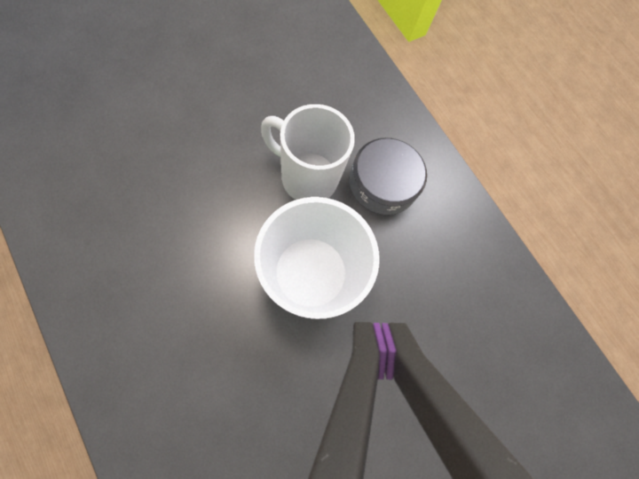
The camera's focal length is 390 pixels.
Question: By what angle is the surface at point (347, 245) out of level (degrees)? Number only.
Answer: 76

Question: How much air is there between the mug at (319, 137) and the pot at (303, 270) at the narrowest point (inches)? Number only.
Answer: 0.9

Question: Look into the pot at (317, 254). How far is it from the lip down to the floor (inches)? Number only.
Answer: 2.8

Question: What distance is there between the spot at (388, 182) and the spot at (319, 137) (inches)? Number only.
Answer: 3.6

